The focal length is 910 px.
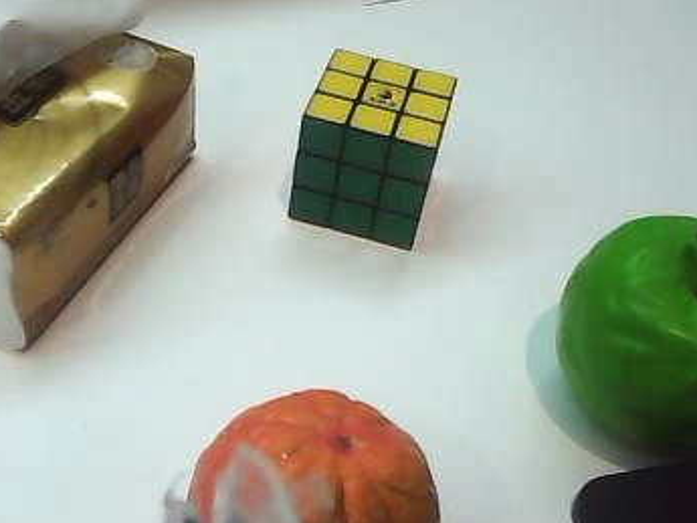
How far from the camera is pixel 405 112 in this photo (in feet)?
1.247

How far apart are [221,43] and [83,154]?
19.1cm

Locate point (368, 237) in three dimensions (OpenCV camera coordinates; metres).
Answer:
(0.009, -0.011, 0.406)

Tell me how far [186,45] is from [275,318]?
0.663ft

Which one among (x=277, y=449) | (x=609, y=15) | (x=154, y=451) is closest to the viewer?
(x=277, y=449)

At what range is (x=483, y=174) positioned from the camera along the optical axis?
451 mm

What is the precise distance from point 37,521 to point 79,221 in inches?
4.18

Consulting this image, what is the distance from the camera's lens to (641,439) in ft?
1.076

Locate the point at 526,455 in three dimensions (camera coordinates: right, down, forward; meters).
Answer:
(0.063, 0.069, 0.338)

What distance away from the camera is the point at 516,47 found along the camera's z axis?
54.3cm

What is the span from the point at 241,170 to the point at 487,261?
0.121 m

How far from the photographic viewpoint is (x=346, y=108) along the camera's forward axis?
0.376 metres

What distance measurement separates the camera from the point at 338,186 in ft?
1.279

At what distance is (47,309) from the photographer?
337 millimetres

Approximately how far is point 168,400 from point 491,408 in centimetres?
11.9

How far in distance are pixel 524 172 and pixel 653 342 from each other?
167 millimetres

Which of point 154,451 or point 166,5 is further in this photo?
point 166,5

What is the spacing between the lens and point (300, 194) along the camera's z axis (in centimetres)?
39.9

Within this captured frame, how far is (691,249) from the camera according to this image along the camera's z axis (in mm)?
319

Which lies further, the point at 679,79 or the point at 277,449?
the point at 679,79

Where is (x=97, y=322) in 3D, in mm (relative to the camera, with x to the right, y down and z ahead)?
(-96, 23, 351)

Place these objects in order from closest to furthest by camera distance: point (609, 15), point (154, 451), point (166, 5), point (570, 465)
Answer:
point (154, 451)
point (570, 465)
point (166, 5)
point (609, 15)

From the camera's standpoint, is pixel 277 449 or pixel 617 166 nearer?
pixel 277 449
